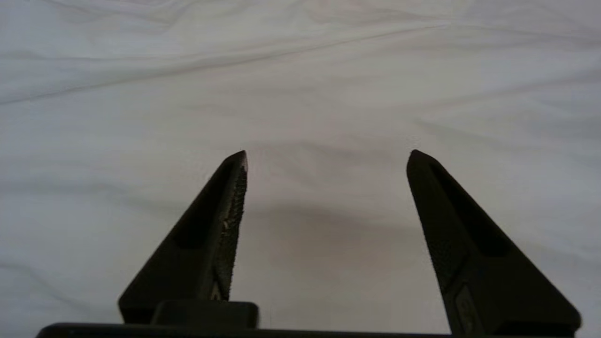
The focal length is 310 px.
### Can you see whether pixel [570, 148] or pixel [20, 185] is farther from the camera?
pixel [570, 148]

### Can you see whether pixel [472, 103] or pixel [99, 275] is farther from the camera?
pixel [472, 103]

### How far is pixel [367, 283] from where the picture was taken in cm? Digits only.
17.5

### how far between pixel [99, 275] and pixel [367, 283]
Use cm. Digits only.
14.3

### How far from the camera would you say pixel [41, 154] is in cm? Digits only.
16.6

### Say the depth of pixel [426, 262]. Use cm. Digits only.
18.0

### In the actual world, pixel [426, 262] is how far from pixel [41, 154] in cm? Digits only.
22.5

